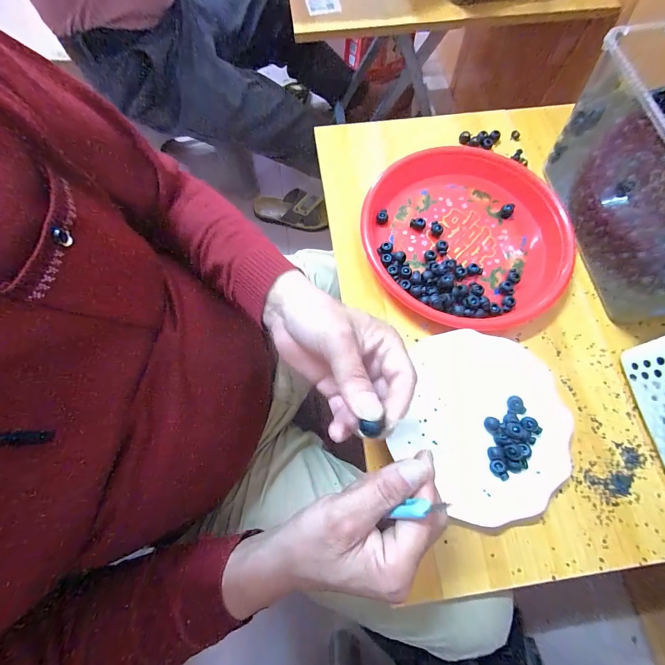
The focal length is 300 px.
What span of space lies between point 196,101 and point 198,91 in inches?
0.84

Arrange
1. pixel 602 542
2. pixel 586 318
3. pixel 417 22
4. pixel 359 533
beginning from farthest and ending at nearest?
1. pixel 417 22
2. pixel 586 318
3. pixel 602 542
4. pixel 359 533

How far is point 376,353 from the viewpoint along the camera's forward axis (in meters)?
0.23

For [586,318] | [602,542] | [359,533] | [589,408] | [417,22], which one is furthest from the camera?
[417,22]

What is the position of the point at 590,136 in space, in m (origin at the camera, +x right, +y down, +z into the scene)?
(0.320, -0.243, 0.377)

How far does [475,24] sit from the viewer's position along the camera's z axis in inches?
40.49

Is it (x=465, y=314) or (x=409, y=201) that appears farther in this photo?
(x=409, y=201)

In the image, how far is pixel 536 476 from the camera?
300mm

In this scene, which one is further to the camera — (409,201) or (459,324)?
(409,201)

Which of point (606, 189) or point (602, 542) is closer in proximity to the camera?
point (602, 542)

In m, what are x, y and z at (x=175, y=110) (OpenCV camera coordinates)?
(-0.358, -0.508, 0.694)

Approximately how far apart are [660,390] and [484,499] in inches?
8.20

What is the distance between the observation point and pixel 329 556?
0.19m

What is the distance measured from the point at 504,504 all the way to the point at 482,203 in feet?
1.19

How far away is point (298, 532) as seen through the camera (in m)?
0.20

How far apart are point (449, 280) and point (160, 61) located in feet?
2.38

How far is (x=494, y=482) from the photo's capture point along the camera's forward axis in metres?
0.30

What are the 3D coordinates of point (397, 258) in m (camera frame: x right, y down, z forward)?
(0.080, -0.091, 0.375)

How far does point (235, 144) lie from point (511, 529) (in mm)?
987

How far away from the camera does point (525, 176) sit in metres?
0.41

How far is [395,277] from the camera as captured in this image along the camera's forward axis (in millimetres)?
371

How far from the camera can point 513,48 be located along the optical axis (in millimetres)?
1063

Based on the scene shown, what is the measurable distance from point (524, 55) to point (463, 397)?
1392mm
